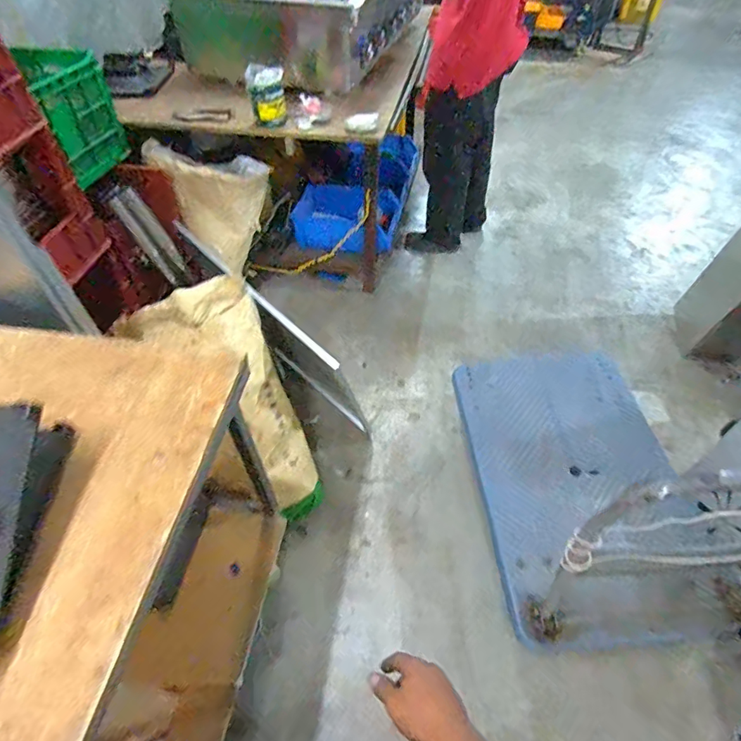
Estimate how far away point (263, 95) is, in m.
1.512
